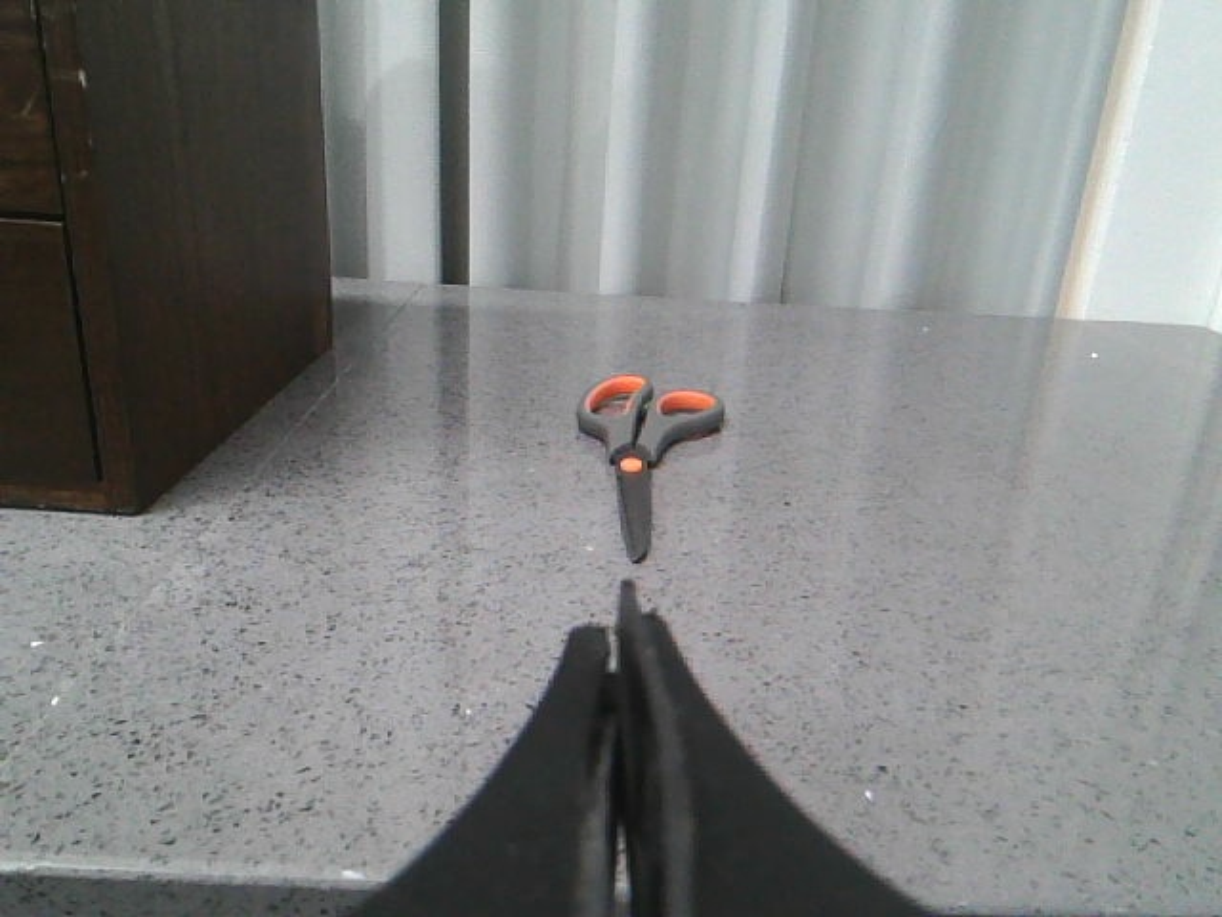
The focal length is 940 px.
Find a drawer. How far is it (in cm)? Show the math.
Pixel: (44, 396)
Endpoints: (48, 224), (48, 484)
Size in the image = 484 − 224 = 260 px
Physical size ≈ 10.1 cm
Depth = focal length × physical size ÷ size in the image = 940 × 10.1 ÷ 260 = 36.5 cm
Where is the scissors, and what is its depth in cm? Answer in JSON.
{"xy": [638, 425], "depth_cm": 49.4}
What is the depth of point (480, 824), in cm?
7.3
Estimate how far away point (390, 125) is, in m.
0.738
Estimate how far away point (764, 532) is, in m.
0.395
